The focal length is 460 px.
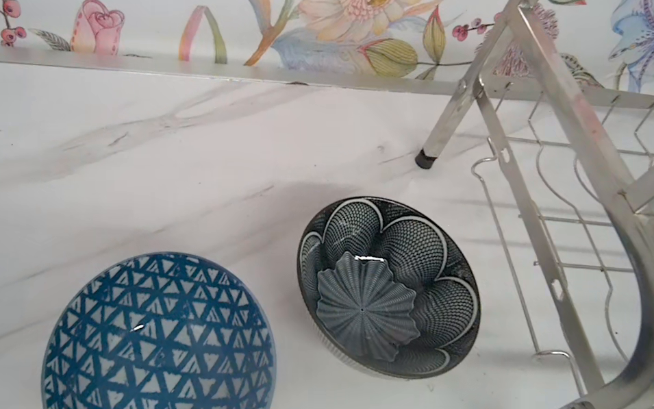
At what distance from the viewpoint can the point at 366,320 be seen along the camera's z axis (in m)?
0.325

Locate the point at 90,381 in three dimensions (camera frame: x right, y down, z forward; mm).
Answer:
(-133, 93, 242)

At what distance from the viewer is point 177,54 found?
466 mm

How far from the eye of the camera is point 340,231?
327 mm

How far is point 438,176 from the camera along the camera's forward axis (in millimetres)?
443

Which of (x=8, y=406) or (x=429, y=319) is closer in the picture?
(x=8, y=406)

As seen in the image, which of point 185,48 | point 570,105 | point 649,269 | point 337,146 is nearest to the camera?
point 649,269

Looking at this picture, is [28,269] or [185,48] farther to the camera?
[185,48]

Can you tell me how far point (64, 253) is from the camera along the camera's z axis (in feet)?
0.980

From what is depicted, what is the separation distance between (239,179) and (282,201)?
40 mm

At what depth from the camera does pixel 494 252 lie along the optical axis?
16.08 inches

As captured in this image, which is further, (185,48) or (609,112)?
(609,112)

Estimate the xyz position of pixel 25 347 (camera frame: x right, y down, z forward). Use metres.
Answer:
(-0.186, 0.083, 0.259)

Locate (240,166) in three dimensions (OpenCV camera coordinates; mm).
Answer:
(-76, -31, 387)

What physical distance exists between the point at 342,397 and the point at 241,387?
0.073m

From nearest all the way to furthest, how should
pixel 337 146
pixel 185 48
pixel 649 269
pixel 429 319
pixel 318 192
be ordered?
1. pixel 649 269
2. pixel 429 319
3. pixel 318 192
4. pixel 337 146
5. pixel 185 48

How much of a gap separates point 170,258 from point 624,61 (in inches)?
23.49

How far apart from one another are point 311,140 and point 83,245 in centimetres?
21.4

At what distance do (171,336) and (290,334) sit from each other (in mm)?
81

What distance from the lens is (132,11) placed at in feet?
1.387

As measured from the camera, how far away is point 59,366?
219 mm

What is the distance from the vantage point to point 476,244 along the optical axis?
16.08 inches

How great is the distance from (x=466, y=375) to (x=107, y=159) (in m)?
0.308
